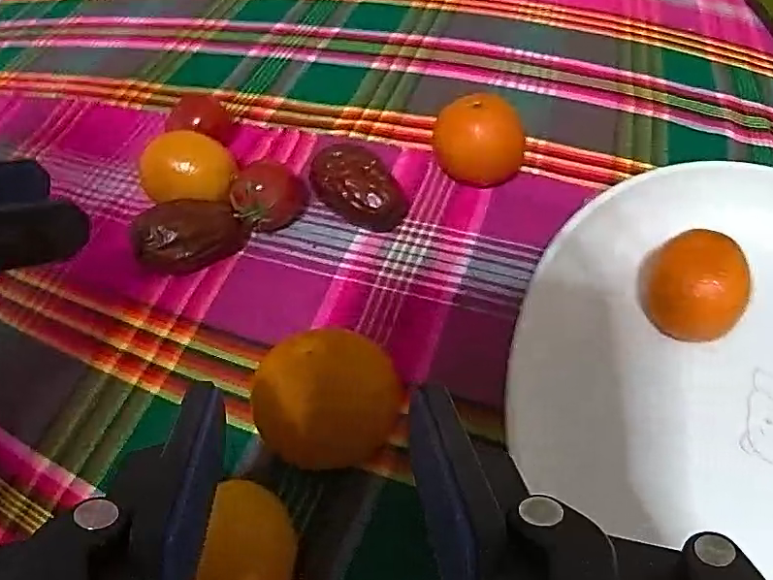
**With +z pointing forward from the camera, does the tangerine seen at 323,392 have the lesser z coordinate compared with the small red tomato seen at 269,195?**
yes

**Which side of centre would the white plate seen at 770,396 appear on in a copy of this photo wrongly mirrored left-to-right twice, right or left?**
right

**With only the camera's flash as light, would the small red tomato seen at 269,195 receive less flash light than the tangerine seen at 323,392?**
yes

